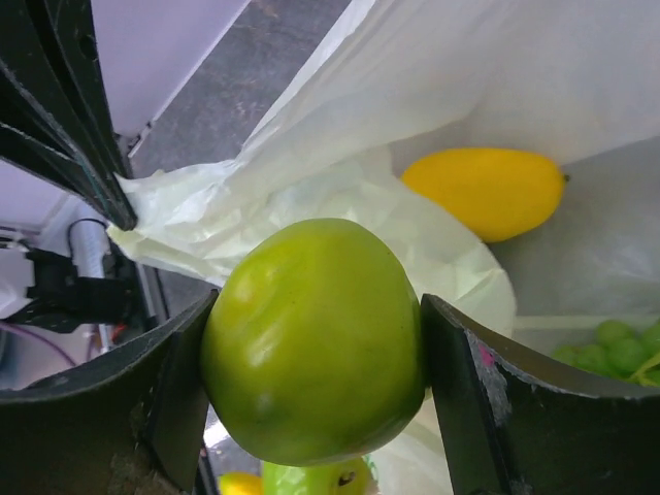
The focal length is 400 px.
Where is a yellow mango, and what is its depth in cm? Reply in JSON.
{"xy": [502, 193], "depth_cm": 28.3}
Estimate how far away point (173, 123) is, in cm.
58.9
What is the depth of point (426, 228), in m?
0.222
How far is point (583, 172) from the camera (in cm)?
27.9
